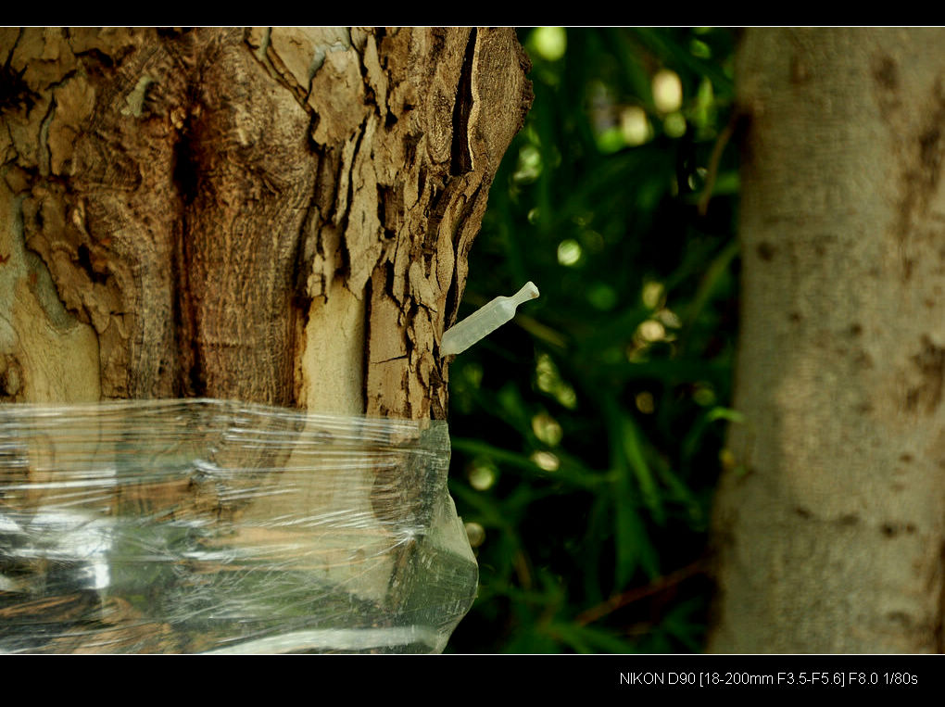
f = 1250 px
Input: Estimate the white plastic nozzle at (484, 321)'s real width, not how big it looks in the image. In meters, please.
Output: I'd say 0.015 meters.
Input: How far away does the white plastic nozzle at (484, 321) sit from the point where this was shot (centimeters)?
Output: It's about 70.3 centimeters away.
